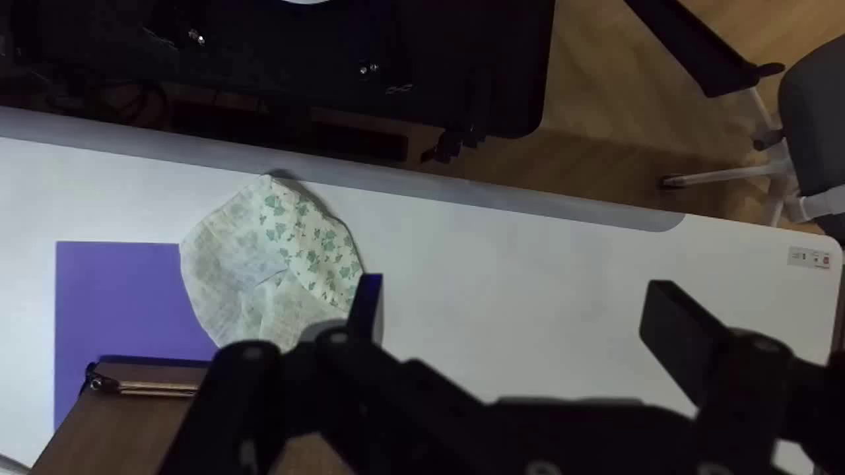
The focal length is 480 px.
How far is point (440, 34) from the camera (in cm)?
59.3
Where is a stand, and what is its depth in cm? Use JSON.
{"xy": [126, 423], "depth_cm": 49.3}
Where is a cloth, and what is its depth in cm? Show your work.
Position in the image: (264, 264)
Opposite edges: (192, 307), (344, 224)
Apparent size = √((344 − 192)² + (307 − 224)²) = 173 px
True size ≈ 20.0 cm
Distance from the camera = focal length × true size / apparent size = 480 × 20.0 / 173 = 55.5 cm
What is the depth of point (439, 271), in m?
0.65
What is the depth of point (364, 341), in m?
0.12
